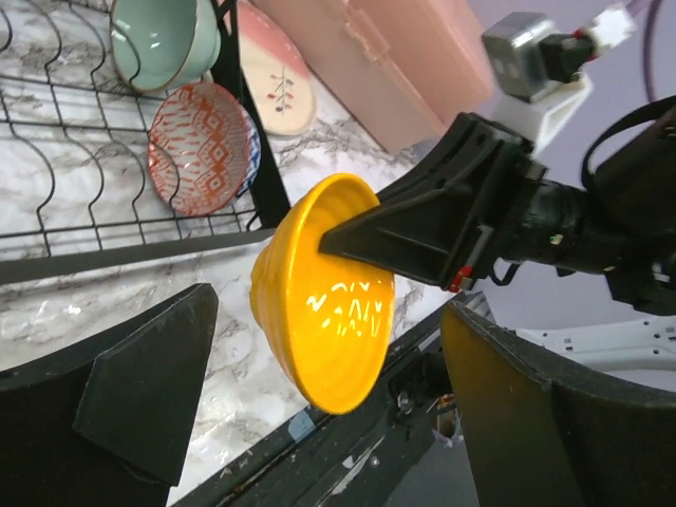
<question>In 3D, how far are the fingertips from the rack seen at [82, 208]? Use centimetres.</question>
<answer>29.7</answer>
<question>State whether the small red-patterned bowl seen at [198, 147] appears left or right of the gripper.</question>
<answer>left</answer>
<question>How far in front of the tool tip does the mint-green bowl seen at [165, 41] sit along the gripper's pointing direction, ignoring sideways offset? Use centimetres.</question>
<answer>33.8</answer>
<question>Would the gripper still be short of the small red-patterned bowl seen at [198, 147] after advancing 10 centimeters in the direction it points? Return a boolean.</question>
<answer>True</answer>
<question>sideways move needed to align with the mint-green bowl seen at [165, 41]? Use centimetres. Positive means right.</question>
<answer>-16.5</answer>
